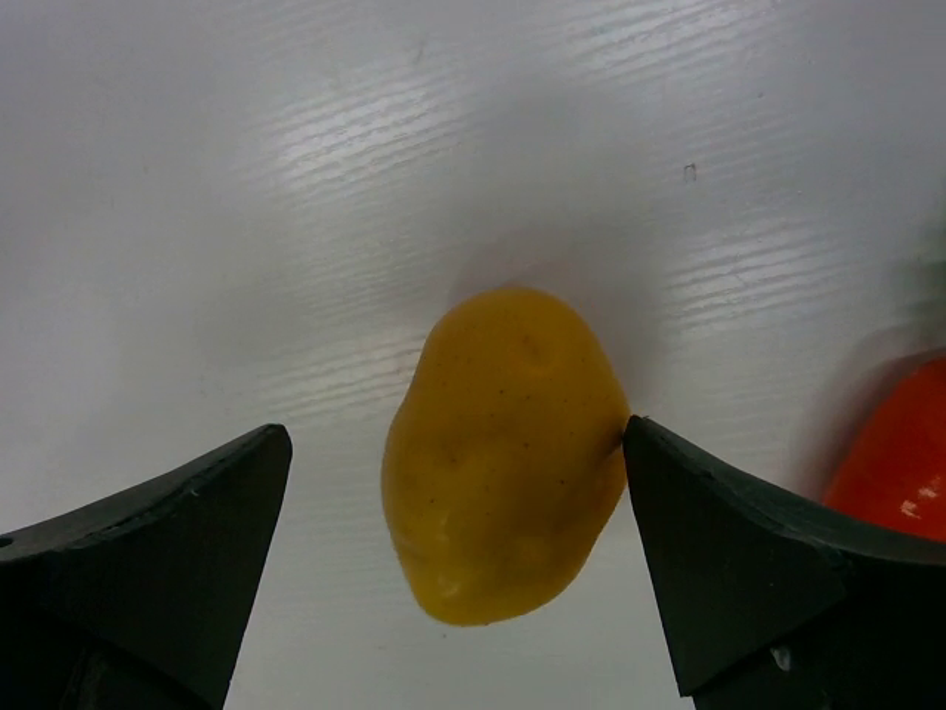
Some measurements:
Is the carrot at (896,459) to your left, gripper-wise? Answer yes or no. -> No
